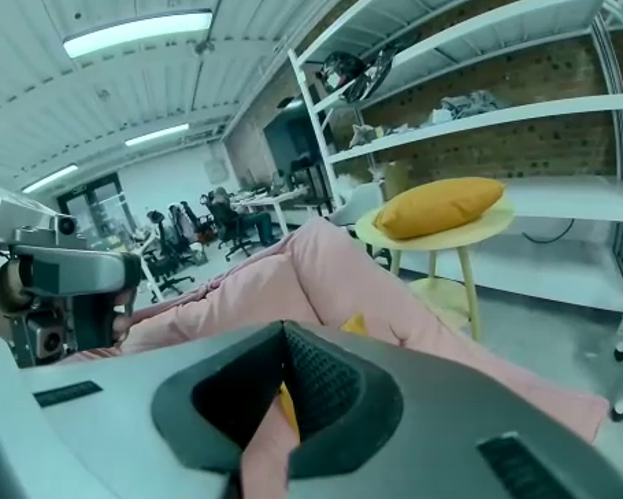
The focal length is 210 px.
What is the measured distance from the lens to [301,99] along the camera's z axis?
169.7 cm

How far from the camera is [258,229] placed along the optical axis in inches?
134.45

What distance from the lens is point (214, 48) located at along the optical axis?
51.73 inches

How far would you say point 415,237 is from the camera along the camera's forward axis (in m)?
0.585

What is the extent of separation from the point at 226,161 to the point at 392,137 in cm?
514.6

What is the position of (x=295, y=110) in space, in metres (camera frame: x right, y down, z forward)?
(-0.143, -1.432, 1.838)

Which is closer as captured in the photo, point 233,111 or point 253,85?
point 253,85

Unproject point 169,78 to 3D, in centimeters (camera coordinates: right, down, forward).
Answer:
(-195.6, -236.1, 187.9)

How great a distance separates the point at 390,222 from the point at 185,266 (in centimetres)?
385.1

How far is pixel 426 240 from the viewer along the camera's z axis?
557mm

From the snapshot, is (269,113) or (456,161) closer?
(456,161)

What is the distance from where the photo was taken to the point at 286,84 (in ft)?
7.587

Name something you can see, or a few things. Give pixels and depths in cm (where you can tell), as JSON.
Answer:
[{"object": "cushion", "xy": [356, 322]}, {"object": "sofa", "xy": [312, 266], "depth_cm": 44.3}]

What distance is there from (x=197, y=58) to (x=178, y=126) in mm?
1710

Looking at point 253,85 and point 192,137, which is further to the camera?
point 192,137

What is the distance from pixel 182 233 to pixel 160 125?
2.198 metres

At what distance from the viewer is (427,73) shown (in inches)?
42.55

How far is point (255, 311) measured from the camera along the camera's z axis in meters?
0.372
